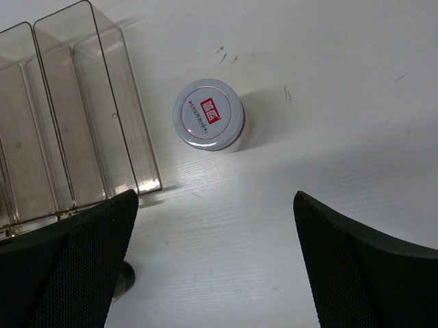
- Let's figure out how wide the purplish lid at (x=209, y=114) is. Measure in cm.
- 6.0 cm
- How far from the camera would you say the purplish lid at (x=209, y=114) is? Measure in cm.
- 22.8 cm
